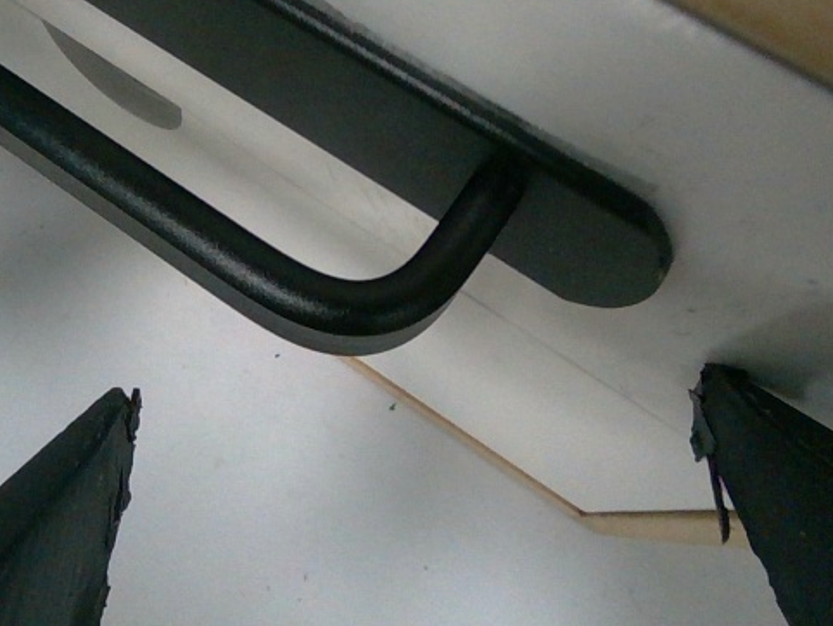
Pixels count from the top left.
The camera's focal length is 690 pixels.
> Left or right of the claw is the backplate at pixel [607, 246]? Use a full sentence. Don't guess: give n/a if it isn't shown.
In this image, the backplate at pixel [607, 246] sits on the gripper's right.
